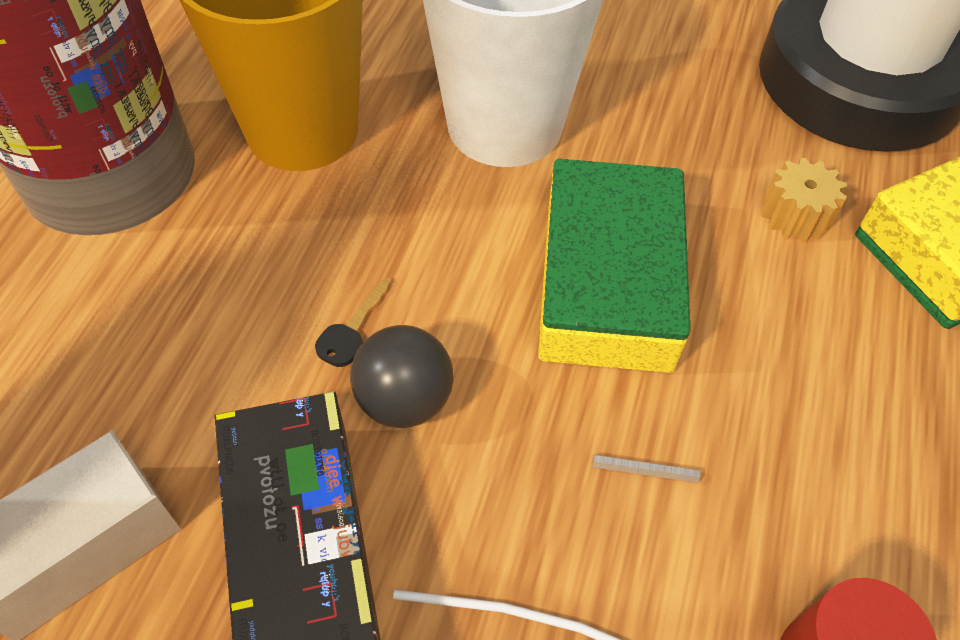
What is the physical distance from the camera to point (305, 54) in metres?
0.387

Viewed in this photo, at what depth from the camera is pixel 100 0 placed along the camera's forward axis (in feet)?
1.146

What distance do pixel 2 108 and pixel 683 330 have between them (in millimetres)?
297

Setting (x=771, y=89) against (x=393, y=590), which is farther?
(x=771, y=89)

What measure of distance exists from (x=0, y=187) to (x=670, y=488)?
361mm

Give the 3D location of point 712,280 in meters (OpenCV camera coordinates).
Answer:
(0.112, -0.019, 0.422)

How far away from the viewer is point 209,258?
42.5 cm

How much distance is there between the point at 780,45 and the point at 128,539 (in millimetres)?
397

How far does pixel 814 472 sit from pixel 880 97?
0.202 m

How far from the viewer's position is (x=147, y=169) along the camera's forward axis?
0.417m

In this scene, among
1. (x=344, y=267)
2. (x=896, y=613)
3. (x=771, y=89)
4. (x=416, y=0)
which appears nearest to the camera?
(x=896, y=613)

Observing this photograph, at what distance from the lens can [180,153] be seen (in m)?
0.437

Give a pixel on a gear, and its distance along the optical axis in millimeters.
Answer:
(803, 199), 421 millimeters

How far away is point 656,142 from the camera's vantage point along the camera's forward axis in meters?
0.473

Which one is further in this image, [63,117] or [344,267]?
[344,267]

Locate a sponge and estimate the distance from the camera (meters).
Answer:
[615, 267], 0.383 meters

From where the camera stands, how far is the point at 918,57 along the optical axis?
446mm

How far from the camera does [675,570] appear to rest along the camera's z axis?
344mm

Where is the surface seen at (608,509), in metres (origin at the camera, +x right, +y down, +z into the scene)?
(0.052, 0.077, 0.357)
